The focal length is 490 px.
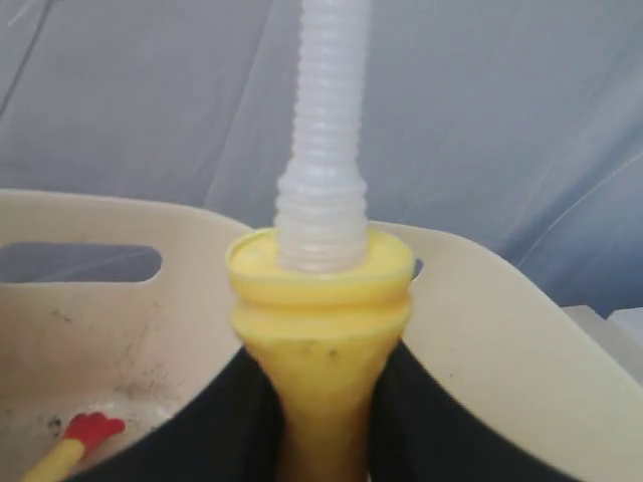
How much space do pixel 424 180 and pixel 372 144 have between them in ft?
0.333

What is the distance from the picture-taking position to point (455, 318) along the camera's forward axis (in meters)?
0.411

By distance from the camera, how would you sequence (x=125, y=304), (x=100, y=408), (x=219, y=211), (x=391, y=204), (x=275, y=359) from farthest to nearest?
(x=391, y=204), (x=219, y=211), (x=100, y=408), (x=125, y=304), (x=275, y=359)

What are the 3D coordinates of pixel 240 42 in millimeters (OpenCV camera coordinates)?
(-64, -141, 398)

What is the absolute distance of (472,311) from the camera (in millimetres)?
404

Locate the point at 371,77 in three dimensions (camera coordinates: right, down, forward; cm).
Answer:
(4.8, -13.3, 46.8)

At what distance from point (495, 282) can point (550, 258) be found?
0.496 metres

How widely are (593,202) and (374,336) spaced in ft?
2.619

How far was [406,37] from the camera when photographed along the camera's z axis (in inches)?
18.06

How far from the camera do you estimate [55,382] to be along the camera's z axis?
0.288 metres

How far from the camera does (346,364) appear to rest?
3.35 inches

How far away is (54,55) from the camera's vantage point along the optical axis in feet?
1.147

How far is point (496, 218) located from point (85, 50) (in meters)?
0.547

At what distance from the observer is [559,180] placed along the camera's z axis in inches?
27.50

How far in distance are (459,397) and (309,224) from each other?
0.363 meters

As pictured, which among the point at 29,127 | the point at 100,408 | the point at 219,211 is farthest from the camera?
the point at 219,211

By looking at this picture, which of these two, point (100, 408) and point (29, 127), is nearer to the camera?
point (100, 408)

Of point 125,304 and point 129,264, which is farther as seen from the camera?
point 129,264

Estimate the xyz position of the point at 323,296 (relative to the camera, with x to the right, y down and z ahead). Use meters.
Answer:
(0.000, 0.014, 0.087)

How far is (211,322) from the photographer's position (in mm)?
289

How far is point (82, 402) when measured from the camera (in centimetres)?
30.1

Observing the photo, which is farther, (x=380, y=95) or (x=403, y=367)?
(x=380, y=95)

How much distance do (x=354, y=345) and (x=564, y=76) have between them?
0.590 m
